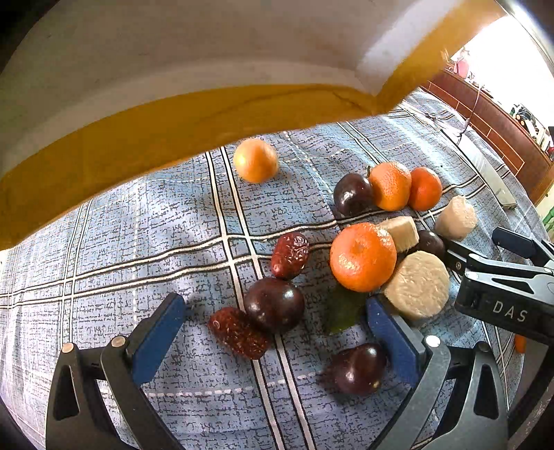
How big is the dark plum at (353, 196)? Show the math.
True span ≈ 2.7 cm
Edges: (343, 176), (361, 212)
Apparent span = √((361 - 343)² + (212 - 176)²) = 40 px
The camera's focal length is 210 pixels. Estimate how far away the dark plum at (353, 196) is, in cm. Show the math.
Depth = focal length · true span / apparent span = 210 · 2.7 / 40 = 14.2 cm
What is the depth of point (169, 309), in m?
0.089
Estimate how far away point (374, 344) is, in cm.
8.4
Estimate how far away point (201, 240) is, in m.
0.132
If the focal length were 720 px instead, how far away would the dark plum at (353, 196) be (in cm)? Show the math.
Depth = focal length · true span / apparent span = 720 · 2.7 / 40 = 48.6 cm
